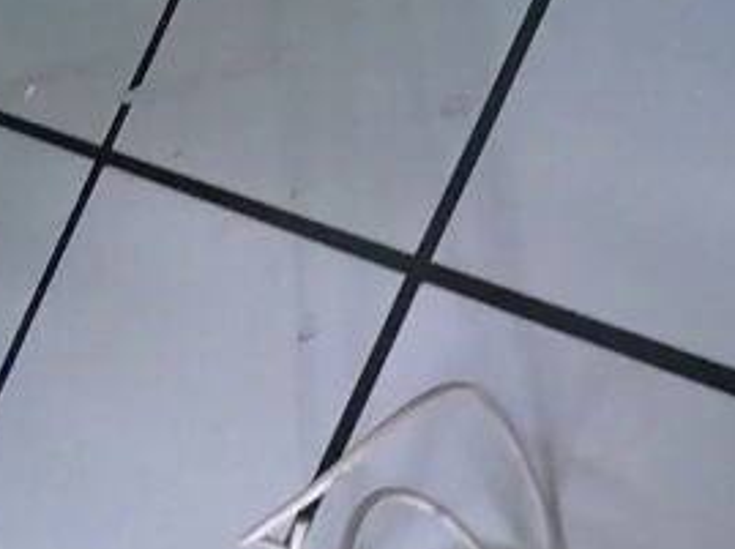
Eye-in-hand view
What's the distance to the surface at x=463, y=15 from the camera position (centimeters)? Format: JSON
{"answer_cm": 20.6}

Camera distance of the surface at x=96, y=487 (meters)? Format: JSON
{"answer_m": 0.223}

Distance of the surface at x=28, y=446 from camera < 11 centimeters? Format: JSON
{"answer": false}

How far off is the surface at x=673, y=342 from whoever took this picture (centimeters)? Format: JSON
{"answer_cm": 15.7}

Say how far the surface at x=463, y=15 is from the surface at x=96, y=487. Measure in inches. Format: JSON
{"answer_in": 4.6}

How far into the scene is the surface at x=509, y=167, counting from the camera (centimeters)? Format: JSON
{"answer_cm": 18.7}

